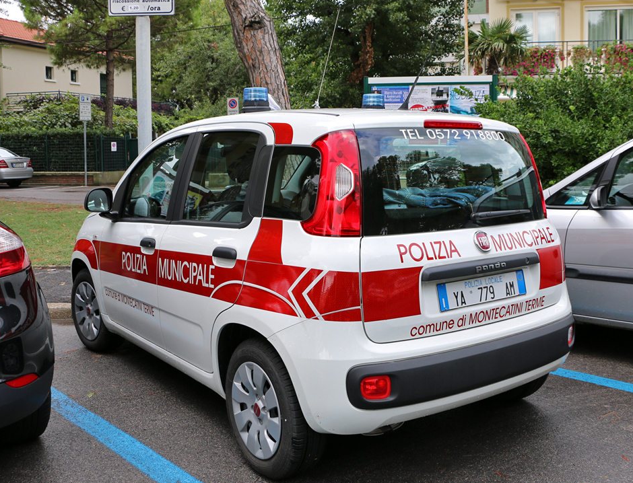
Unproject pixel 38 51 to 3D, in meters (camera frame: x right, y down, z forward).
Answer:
(-17.87, -12.24, 40.94)

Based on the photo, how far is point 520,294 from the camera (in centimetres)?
308

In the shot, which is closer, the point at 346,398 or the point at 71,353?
the point at 346,398

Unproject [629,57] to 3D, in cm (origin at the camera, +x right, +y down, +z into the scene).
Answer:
(368, -216, 739)

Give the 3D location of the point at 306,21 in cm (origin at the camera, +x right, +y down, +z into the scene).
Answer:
(-41, -857, 2467)

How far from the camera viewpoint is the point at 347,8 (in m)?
23.7

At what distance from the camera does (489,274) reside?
116 inches

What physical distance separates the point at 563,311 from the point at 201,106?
160 ft

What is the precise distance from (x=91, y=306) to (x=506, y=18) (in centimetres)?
2125

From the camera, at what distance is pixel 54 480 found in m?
3.00

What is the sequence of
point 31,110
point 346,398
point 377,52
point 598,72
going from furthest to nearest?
point 31,110, point 377,52, point 598,72, point 346,398

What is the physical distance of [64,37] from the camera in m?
27.8

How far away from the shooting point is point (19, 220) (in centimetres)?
1252

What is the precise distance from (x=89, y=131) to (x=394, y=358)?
2675 cm

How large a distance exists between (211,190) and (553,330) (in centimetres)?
194

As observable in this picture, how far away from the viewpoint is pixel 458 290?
9.32ft

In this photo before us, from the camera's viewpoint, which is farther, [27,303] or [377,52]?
[377,52]

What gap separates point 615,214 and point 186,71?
50.2m

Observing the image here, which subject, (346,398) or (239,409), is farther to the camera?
(239,409)

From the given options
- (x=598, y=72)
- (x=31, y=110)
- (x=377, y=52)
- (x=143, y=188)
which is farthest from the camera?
(x=31, y=110)

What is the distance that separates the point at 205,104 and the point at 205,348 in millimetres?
47728

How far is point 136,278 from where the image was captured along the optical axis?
4.02 m

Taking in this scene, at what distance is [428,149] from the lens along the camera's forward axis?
2.94m
